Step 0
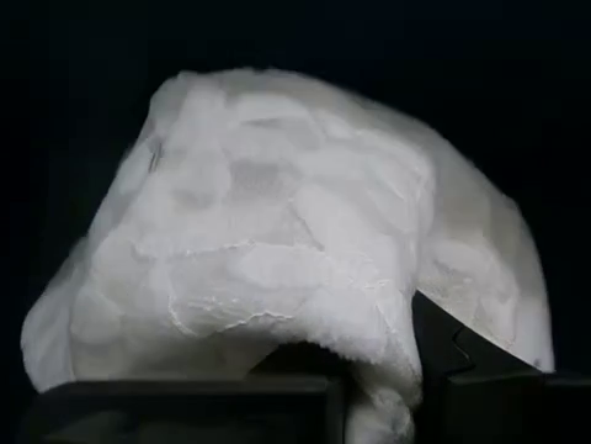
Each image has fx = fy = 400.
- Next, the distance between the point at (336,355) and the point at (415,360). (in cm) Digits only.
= 1.4
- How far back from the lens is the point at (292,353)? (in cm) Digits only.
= 6.5
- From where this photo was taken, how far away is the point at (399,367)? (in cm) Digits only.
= 6.5
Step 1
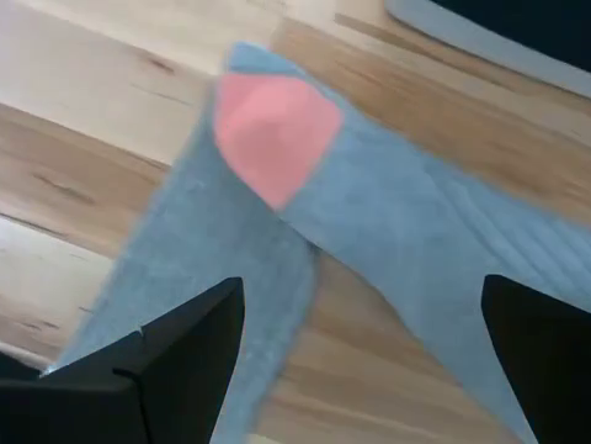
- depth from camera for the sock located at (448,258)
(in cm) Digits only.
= 16.8
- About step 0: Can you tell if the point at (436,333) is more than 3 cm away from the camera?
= Yes.
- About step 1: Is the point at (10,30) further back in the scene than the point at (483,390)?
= Yes.
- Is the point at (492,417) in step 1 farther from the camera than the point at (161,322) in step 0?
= Yes.
